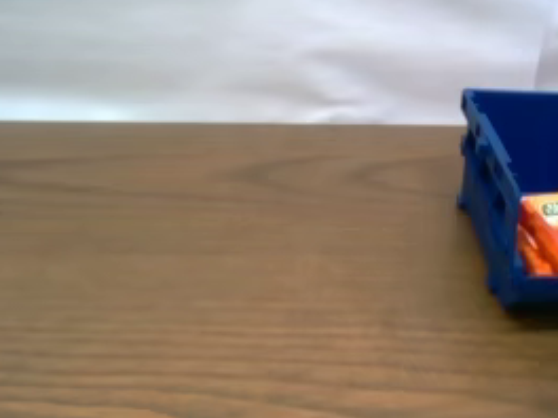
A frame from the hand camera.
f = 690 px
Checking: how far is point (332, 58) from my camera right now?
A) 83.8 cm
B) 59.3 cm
B

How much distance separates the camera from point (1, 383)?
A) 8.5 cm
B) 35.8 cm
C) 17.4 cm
B

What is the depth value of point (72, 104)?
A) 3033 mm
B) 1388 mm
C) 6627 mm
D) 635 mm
D

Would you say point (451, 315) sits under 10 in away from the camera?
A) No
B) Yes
A

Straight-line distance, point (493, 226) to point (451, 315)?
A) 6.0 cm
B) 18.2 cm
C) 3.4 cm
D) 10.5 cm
A

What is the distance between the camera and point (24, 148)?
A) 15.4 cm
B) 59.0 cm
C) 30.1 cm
B

